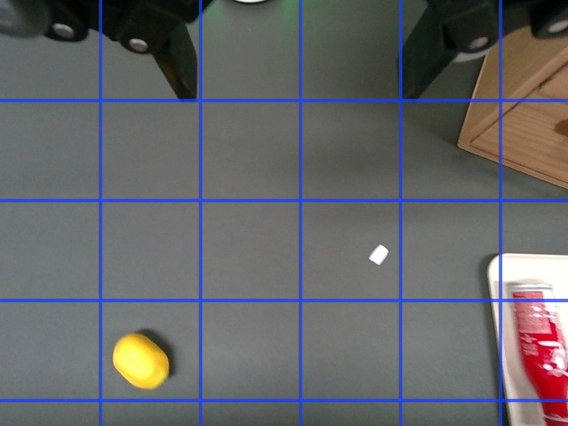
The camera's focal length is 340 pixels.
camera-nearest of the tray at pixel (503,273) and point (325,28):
the tray at pixel (503,273)
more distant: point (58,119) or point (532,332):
point (58,119)
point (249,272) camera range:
51.4 cm
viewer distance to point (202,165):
56.4 cm
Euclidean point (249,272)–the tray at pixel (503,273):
38.7 cm
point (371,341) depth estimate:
48.8 cm
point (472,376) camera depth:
47.7 cm
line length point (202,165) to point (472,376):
51.2 cm
